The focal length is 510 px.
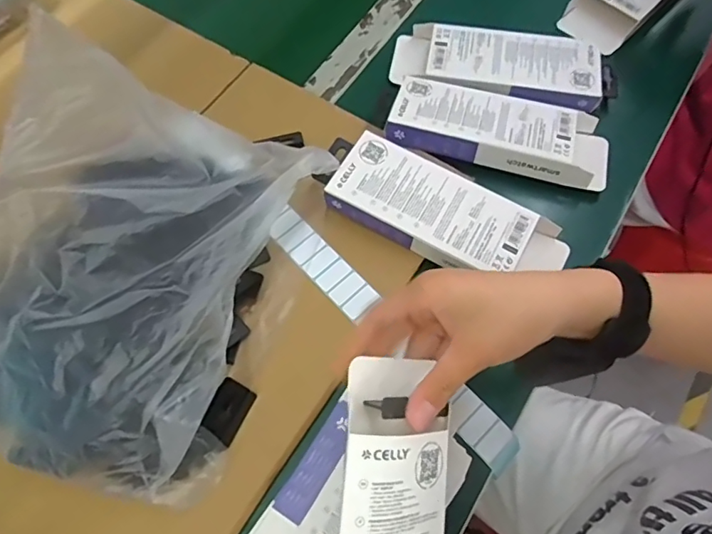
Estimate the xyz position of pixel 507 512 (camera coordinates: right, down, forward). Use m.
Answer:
(0.170, 0.274, 0.551)

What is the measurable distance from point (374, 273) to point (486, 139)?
0.16 metres

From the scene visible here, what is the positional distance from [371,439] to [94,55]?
36.2 cm

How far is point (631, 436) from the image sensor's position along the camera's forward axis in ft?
1.72

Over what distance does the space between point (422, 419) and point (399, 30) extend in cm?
43.6

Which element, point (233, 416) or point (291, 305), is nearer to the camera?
point (233, 416)

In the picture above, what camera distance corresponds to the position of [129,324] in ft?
1.15

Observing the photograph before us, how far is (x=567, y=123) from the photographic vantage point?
0.46 m

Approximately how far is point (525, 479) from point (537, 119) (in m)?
0.38

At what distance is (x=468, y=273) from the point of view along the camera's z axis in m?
0.29

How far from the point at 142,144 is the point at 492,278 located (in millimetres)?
287

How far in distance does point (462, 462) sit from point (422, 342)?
11.3 centimetres

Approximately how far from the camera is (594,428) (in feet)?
1.76

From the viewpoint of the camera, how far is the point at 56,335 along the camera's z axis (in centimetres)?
34.9

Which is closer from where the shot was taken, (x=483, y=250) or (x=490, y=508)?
(x=483, y=250)

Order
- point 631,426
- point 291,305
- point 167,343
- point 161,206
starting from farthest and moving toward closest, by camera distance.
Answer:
1. point 631,426
2. point 291,305
3. point 161,206
4. point 167,343

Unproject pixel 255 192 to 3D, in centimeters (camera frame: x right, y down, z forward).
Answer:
(-7.5, -5.7, 39.6)

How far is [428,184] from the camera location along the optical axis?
43.0 cm

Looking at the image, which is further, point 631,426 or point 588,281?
point 631,426

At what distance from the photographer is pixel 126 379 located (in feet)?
1.10

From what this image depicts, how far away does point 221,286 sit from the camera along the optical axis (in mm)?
345

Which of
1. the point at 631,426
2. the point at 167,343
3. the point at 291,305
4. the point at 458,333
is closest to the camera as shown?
the point at 458,333

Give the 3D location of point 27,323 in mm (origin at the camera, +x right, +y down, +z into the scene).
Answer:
(-214, 37, 355)
